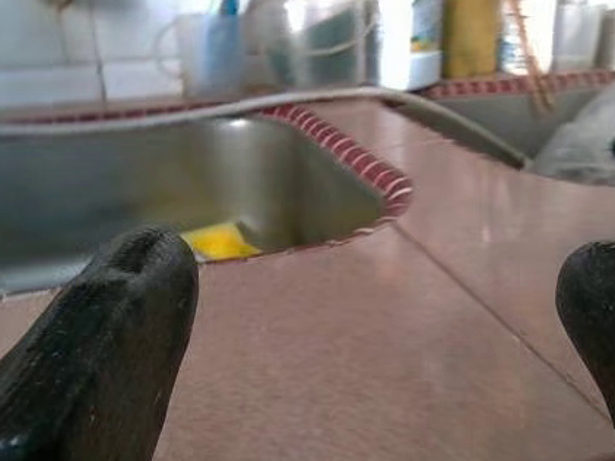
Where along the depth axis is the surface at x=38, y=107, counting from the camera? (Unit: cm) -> Approximately 57.3 cm
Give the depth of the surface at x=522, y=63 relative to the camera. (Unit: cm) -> Approximately 66.3 cm
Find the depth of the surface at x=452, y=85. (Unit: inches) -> Approximately 24.8 in
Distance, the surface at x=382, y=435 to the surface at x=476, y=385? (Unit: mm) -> Approximately 36 mm
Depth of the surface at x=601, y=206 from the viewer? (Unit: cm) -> Approximately 29.7 cm
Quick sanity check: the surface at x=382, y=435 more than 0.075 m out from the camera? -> Yes
